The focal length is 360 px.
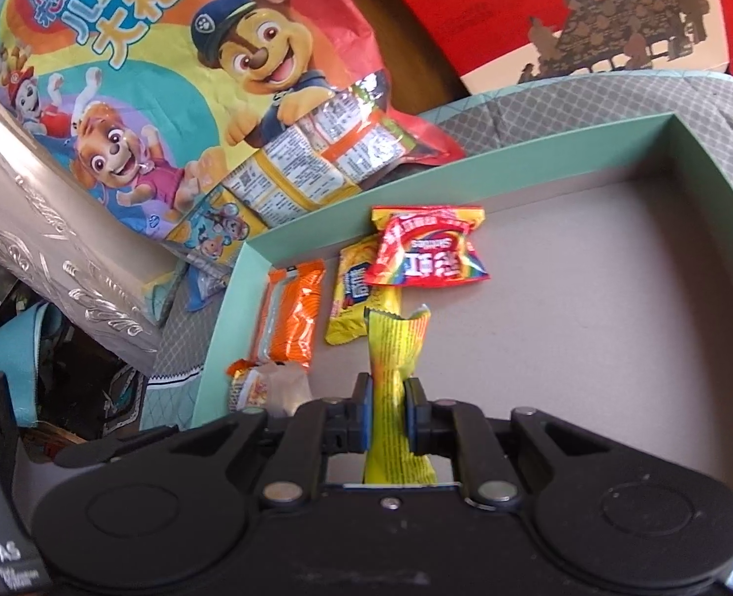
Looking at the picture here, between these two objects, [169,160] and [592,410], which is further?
[169,160]

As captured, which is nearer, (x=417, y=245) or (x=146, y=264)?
(x=417, y=245)

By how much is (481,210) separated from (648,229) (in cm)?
12.5

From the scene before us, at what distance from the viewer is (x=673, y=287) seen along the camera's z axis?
0.163 m

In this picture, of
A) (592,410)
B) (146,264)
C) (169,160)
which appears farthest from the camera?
(146,264)

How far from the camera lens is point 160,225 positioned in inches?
13.89

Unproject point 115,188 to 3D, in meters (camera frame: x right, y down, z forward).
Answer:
(-0.277, -0.117, 0.319)

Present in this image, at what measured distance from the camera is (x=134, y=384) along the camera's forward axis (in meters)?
0.833

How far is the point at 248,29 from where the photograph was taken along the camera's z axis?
25.2cm

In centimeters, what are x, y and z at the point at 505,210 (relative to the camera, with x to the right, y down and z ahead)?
(10.4, -6.6, 25.6)

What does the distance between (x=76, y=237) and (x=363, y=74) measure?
47.9 centimetres

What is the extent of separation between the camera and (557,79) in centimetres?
28.0

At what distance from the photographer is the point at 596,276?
196 millimetres

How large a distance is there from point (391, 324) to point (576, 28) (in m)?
0.347

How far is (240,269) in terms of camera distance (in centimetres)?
32.0

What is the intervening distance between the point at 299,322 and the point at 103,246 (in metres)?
0.429

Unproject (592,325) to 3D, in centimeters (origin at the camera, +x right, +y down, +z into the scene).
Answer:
(13.1, 1.6, 18.4)

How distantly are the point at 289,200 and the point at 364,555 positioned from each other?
1.093 ft

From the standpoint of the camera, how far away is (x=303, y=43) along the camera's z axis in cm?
26.3

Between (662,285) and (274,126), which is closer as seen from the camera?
(662,285)

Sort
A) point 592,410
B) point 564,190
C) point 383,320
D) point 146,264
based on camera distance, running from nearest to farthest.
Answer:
1. point 383,320
2. point 592,410
3. point 564,190
4. point 146,264

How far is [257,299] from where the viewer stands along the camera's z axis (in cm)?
33.1

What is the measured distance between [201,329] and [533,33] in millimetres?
482
